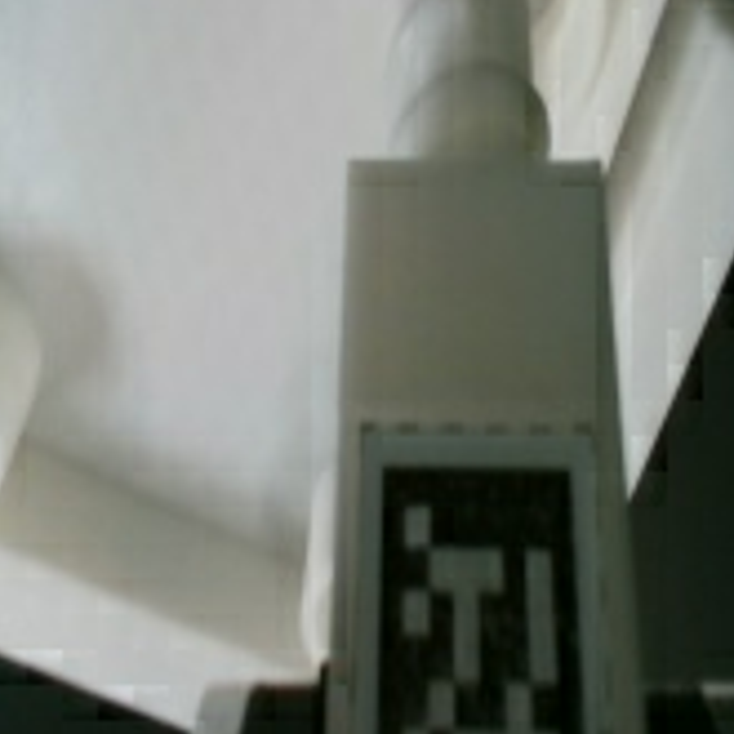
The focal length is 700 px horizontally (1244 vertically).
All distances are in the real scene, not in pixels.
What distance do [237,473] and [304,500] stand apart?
0.021 meters

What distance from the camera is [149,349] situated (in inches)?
8.21

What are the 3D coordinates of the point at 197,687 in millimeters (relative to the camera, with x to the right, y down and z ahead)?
(-51, 55, 220)

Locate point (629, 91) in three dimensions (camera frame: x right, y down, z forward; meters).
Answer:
(0.061, -0.036, 0.159)

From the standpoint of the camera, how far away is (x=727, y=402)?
20.4 cm

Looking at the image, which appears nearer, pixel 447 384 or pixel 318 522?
pixel 447 384

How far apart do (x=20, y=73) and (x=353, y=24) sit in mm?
83

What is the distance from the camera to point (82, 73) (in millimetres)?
181

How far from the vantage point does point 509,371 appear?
0.069 m

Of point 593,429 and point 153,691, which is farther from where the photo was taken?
point 153,691

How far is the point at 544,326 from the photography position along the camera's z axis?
0.229 feet

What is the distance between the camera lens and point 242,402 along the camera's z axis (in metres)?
0.213

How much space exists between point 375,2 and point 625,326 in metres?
0.074

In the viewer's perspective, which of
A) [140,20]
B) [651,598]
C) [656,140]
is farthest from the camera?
[651,598]

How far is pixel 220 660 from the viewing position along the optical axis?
0.708ft

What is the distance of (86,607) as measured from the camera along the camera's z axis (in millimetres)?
211

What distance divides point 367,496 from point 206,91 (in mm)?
127

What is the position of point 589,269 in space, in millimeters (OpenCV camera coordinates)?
(23, -6, 71)

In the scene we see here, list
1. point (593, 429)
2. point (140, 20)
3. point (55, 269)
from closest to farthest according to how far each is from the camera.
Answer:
point (593, 429) → point (140, 20) → point (55, 269)

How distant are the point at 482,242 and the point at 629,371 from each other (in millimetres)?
110

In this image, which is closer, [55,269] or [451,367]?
[451,367]

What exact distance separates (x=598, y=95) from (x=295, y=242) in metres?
0.082

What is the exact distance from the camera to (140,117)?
184 mm
